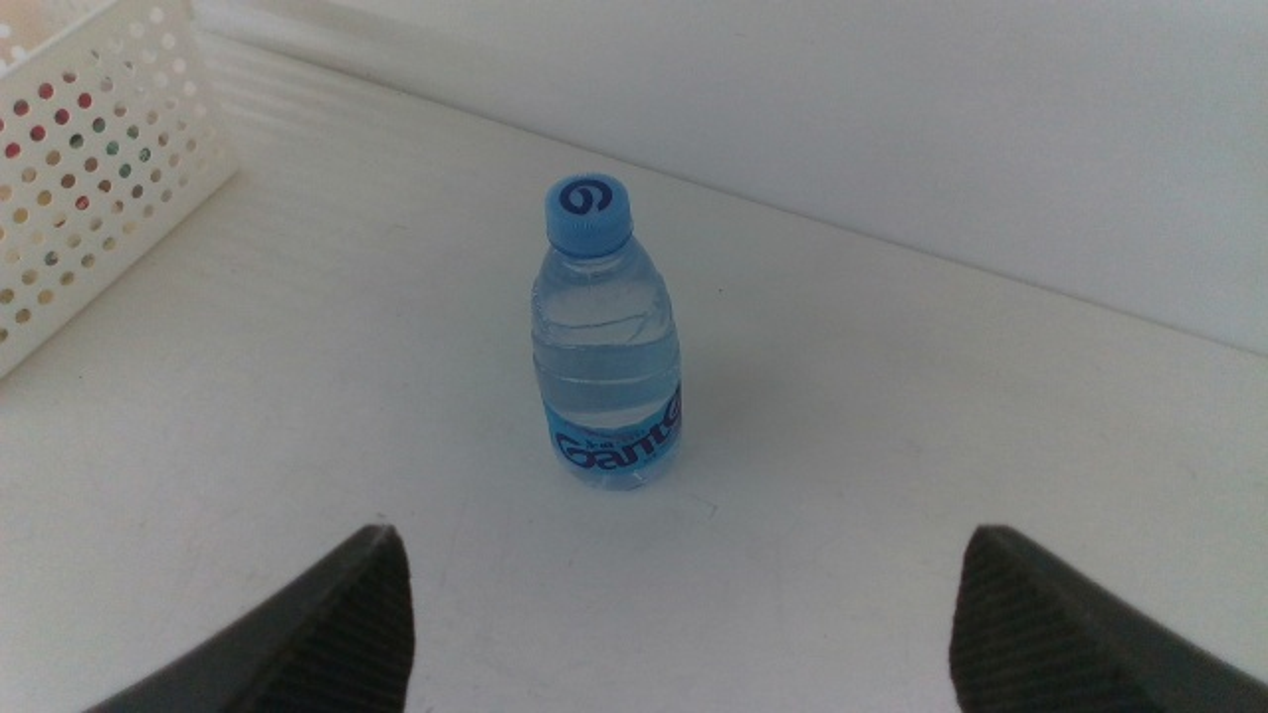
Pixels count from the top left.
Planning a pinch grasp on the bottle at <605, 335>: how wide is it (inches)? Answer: 2.4 inches.
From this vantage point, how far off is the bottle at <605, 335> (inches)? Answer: 14.1 inches.
